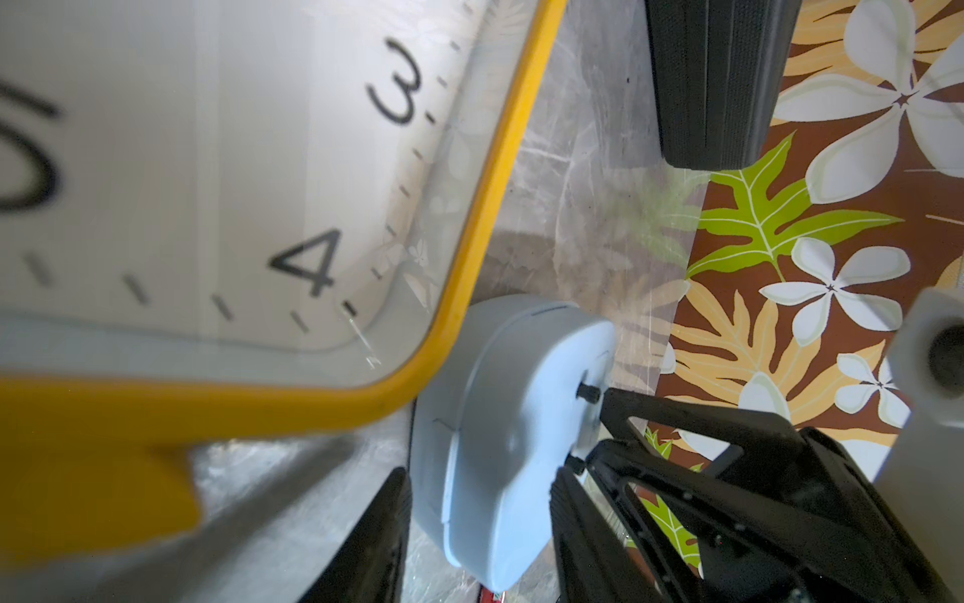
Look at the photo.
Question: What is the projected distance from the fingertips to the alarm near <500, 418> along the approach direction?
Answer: 9 millimeters.

